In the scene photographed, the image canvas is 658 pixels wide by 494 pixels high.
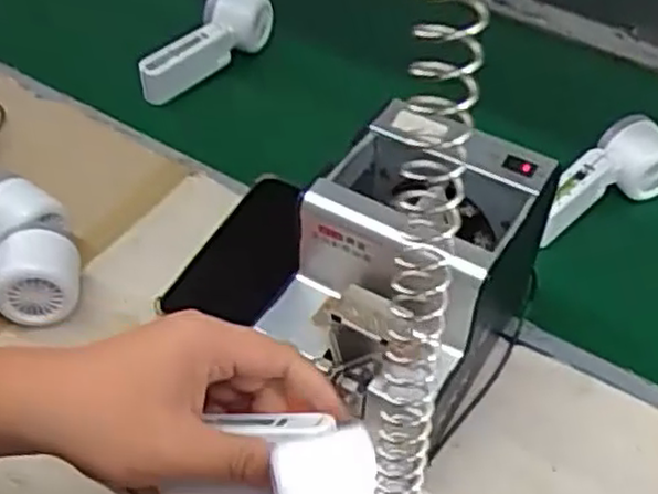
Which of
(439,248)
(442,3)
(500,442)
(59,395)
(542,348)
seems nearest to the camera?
(59,395)

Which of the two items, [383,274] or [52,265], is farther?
[52,265]

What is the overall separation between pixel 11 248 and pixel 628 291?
590mm

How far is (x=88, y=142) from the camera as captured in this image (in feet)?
2.629

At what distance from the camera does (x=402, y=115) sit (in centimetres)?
56.5

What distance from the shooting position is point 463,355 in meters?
0.503

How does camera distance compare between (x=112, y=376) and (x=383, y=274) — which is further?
(x=383, y=274)

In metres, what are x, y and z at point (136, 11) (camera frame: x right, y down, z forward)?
(-0.285, -0.348, 1.238)

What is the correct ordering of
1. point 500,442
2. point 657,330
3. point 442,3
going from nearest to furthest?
point 500,442, point 657,330, point 442,3

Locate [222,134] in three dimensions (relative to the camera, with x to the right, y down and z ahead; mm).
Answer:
(-130, -137, 1011)

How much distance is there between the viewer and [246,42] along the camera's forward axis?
910mm

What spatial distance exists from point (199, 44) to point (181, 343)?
533mm

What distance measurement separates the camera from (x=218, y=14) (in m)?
0.927

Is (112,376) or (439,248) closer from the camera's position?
(112,376)

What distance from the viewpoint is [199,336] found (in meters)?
0.401

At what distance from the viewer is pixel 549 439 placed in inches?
21.56

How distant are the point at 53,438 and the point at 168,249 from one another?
0.315 metres

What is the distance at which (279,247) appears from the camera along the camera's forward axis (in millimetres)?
683

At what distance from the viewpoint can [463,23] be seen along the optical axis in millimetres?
1044

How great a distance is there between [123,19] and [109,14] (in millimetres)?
32

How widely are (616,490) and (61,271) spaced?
1.361 feet

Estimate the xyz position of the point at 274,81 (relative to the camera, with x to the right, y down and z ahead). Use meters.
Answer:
(-0.060, -0.184, 0.922)

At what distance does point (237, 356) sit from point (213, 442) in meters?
0.043
